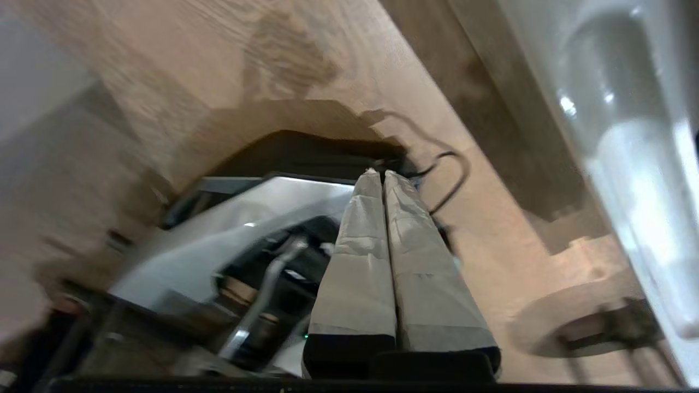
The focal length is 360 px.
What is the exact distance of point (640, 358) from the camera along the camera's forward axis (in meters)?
1.33

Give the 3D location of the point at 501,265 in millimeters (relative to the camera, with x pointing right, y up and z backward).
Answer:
(436, -183, -1029)

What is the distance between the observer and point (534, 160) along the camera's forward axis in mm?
801

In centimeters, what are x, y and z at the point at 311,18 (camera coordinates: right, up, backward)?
(-7.0, 32.4, -62.2)

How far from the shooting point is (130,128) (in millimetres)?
776

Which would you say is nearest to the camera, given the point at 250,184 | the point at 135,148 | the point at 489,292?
the point at 250,184

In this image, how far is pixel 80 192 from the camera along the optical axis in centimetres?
90.4

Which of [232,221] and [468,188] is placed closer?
[232,221]

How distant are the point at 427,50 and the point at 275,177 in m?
0.37

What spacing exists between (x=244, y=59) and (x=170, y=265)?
0.41m

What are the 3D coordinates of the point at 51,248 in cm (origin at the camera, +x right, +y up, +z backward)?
(-90.0, -13.8, -105.1)

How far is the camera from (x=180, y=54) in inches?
26.32

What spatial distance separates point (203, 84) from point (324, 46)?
257 millimetres

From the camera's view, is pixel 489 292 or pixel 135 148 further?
pixel 489 292

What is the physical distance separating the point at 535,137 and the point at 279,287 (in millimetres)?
638

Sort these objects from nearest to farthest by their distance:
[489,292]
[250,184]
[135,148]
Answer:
[250,184]
[135,148]
[489,292]

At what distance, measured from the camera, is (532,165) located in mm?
809

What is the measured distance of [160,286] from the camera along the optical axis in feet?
2.26

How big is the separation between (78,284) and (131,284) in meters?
0.69

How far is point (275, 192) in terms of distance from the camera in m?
0.56

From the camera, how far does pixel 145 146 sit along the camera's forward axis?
804 millimetres

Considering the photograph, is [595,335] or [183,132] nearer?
[183,132]

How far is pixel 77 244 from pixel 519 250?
1.27 metres
